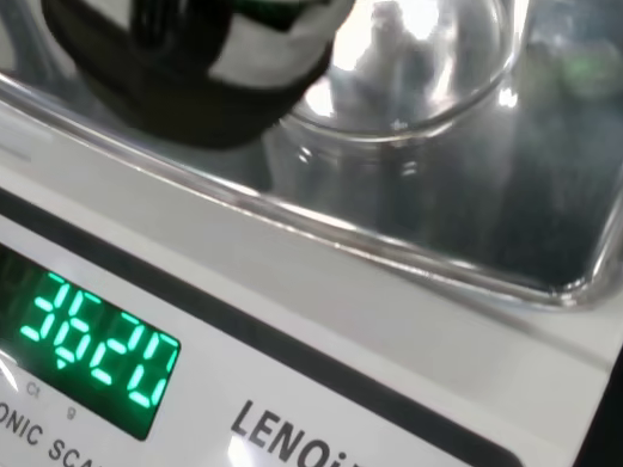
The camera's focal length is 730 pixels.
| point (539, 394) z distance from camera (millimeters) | 145 |
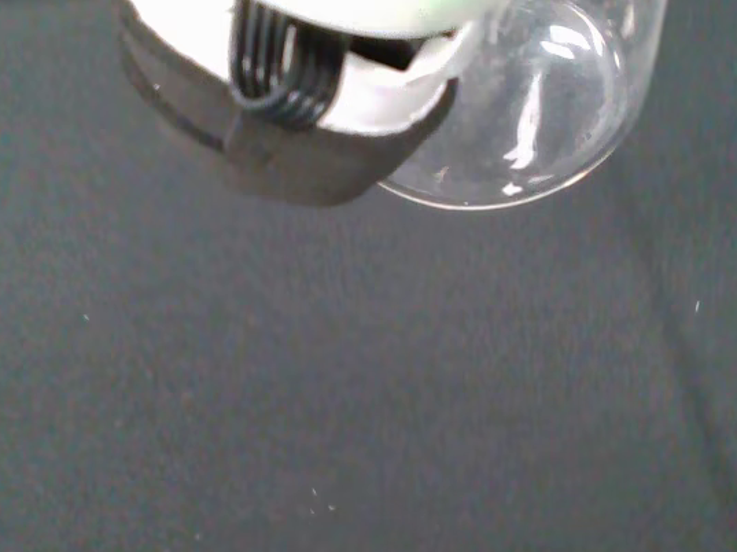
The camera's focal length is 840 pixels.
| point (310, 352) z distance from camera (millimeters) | 255 |
